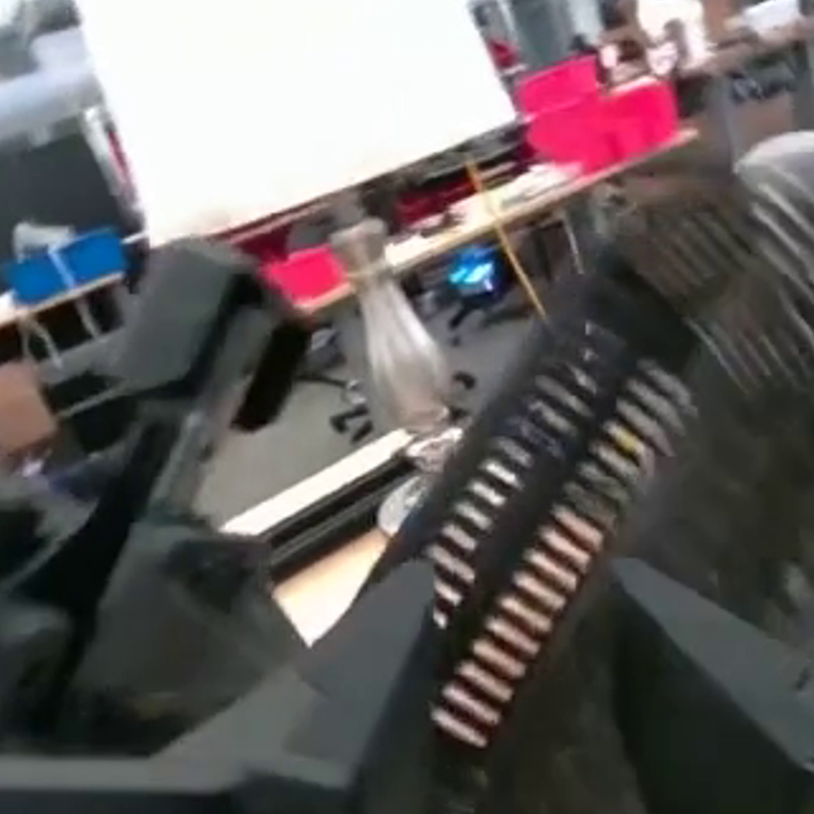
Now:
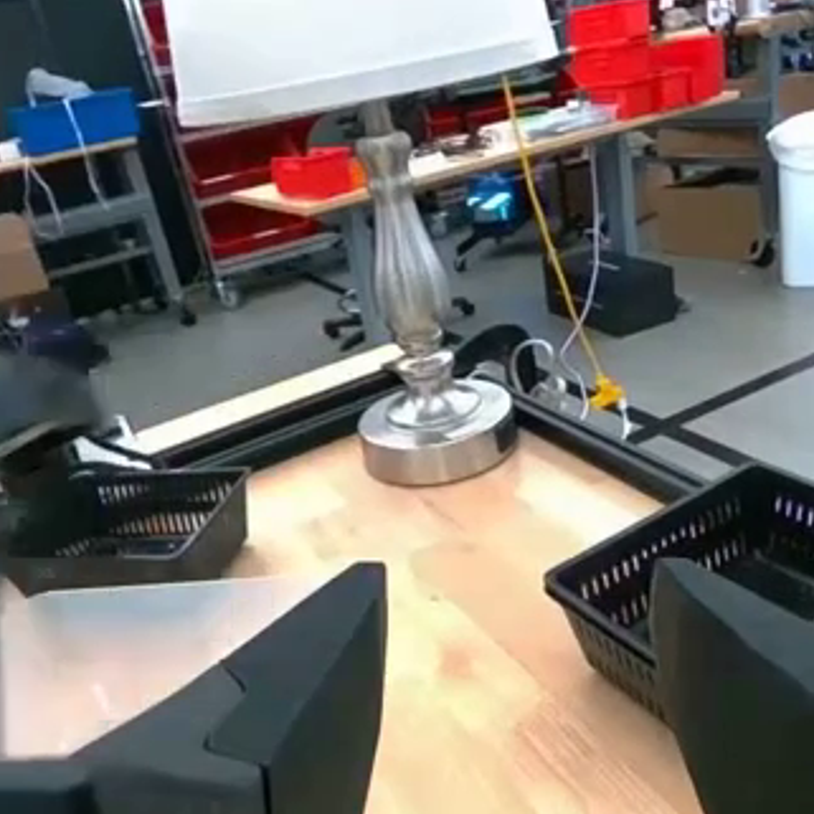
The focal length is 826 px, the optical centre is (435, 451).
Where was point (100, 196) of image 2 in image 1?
[96, 332]
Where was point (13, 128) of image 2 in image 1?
[6, 281]
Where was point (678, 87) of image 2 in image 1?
[635, 136]
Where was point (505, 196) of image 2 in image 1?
[487, 267]
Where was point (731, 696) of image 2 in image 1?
on the gripper
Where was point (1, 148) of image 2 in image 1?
out of view
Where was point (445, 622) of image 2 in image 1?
hidden
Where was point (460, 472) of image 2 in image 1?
hidden
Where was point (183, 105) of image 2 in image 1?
[151, 229]
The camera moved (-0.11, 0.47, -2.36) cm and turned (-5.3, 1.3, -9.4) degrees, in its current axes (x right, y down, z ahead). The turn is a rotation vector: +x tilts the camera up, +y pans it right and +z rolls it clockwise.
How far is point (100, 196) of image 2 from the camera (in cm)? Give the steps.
Same point in image 1: (96, 332)
Lens distortion: small
With the camera's turn undone = (96, 332) rotated by (5.3, -1.3, 9.4) degrees = (98, 194)
Parallax in x = 98 − 100 = -2 px, too small to triangulate
Estimated depth ≈ 386.7 cm
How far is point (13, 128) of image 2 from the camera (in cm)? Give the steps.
Same point in image 1: (6, 281)
Lens distortion: small
With the camera's turn undone = (6, 281) rotated by (5.3, -1.3, 9.4) degrees = (11, 124)
Parallax in y = 124 − 128 = -4 px, too small to triangulate
Estimated depth ≈ 354.7 cm
